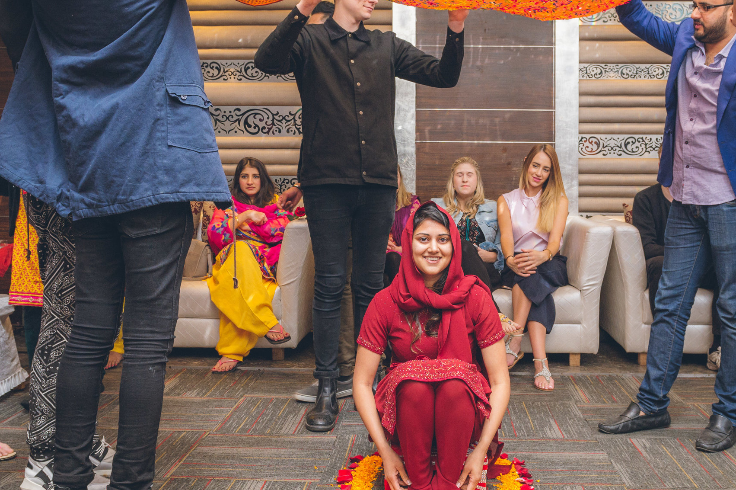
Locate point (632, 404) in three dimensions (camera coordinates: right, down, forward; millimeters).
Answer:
(1023, 618, 2444)

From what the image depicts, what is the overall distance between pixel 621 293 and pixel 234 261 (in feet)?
6.73

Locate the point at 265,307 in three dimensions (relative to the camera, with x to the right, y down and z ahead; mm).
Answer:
(-534, 327, 3373)

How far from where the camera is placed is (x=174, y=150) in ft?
4.84

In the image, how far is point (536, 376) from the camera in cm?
306

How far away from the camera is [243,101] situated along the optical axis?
4.41m

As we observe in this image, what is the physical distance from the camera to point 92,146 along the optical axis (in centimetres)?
146

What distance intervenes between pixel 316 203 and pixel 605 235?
1.65 m

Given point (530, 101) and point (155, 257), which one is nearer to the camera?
point (155, 257)

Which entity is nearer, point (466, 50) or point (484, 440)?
point (484, 440)

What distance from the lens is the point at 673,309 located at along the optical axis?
7.75ft

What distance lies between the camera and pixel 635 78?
14.1ft

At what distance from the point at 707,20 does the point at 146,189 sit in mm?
1935

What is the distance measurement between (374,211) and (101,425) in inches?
52.7

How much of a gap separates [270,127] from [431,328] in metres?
2.86

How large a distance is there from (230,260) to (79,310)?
72.6 inches

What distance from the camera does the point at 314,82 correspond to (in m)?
2.52

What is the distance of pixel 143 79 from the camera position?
146 cm

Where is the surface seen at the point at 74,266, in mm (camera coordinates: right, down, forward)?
(-824, 62, 1830)

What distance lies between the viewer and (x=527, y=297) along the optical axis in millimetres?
3287

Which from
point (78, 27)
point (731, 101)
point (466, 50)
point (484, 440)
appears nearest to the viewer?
point (78, 27)

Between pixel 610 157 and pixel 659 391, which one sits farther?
pixel 610 157

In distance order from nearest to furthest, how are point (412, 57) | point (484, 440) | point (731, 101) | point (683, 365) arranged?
point (484, 440) → point (731, 101) → point (412, 57) → point (683, 365)
